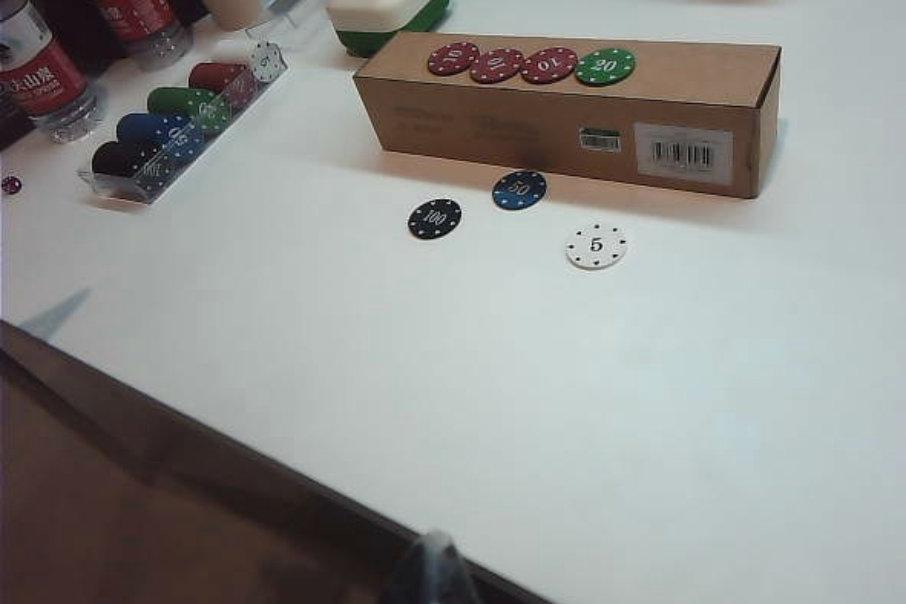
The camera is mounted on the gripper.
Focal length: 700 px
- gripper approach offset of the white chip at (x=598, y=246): 320 mm
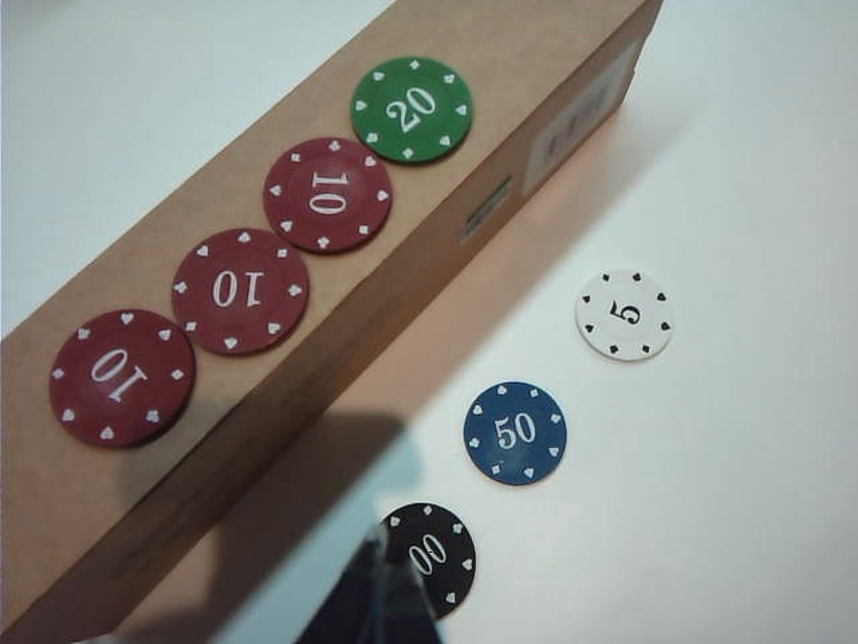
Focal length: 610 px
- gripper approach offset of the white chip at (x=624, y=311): 151 mm
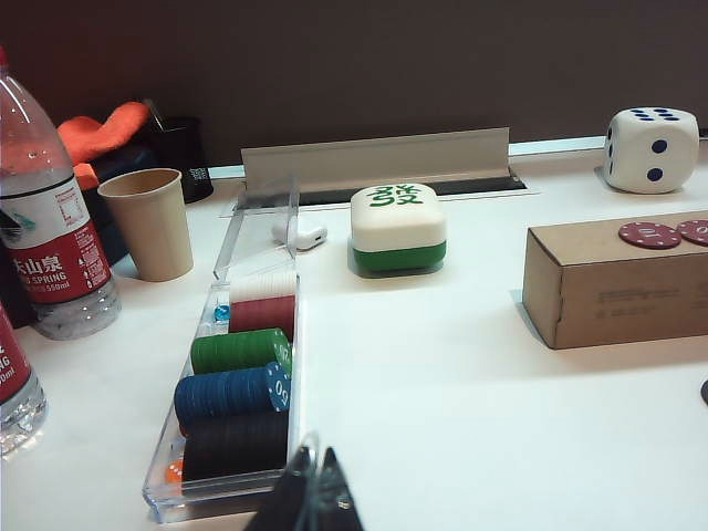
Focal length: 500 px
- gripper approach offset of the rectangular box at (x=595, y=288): 222 mm
